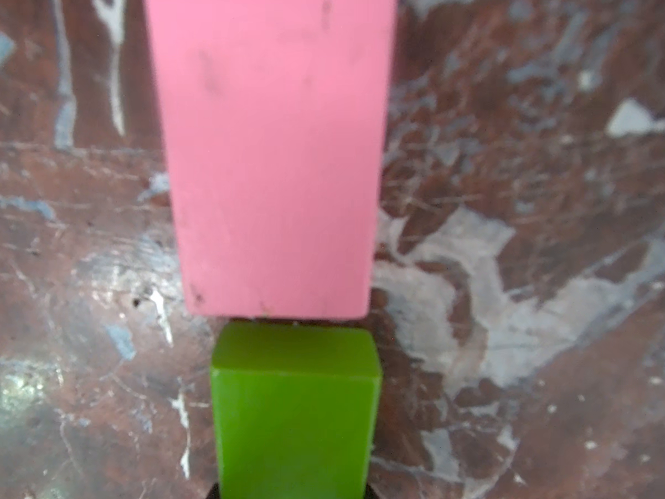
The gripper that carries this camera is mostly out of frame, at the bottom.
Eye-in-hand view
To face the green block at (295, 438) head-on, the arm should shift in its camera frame up.
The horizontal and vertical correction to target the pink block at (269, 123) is 0.003 meters left and 0.084 meters up.
